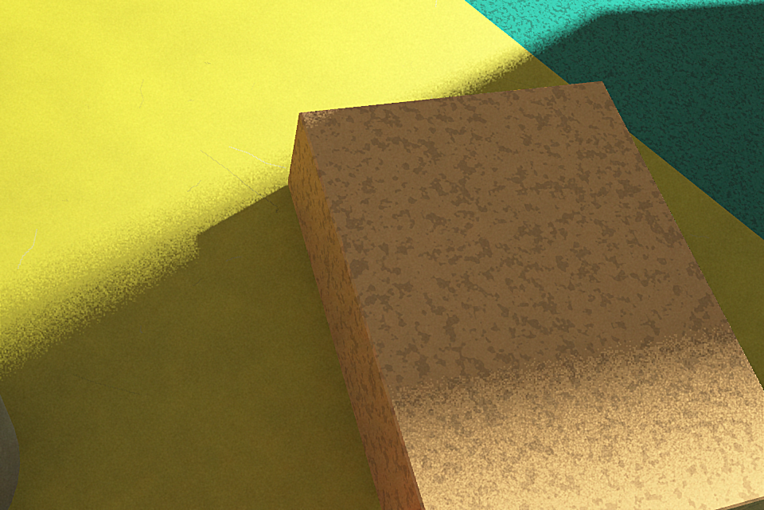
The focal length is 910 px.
measured depth of the spot at pixel (632,122) - 16.8 inches
lens-to-spot at pixel (372,138) distance - 13.1 inches
nearest pick (the spot at pixel (647,433), the spot at pixel (668,51)) - the spot at pixel (647,433)
viewer distance to the spot at pixel (641,328) - 12.2 inches
the spot at pixel (663,80) range from camera - 17.6 inches
the spot at pixel (205,1) observed depth - 16.4 inches
